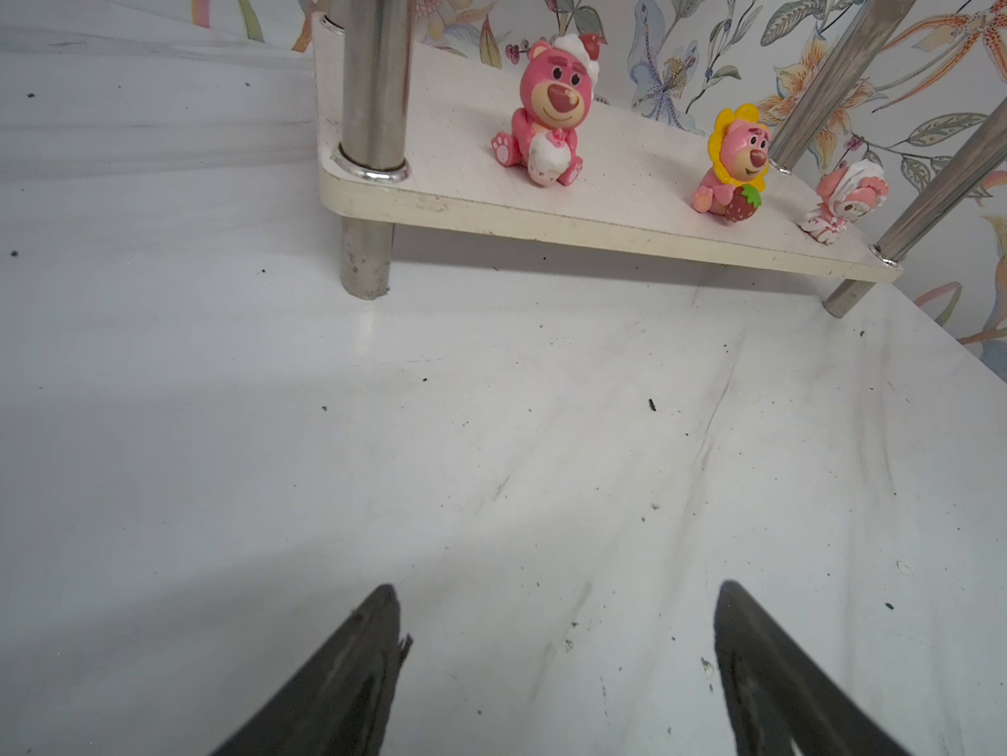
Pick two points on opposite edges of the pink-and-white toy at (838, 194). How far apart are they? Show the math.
Real span ≈ 4.3 cm
Edges: (824, 177), (858, 218)
Span in pixels = √((858 - 824)² + (218 - 177)²) = 53 px
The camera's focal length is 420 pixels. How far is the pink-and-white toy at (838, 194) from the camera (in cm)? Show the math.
Depth = focal length × real span / span in pixels = 420 × 4.3 / 53 = 34.1 cm
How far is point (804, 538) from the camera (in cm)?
23.1
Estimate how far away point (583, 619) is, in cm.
16.2
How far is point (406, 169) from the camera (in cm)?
18.9
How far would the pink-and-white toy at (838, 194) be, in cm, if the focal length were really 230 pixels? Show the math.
Depth = focal length × real span / span in pixels = 230 × 4.3 / 53 = 18.7 cm
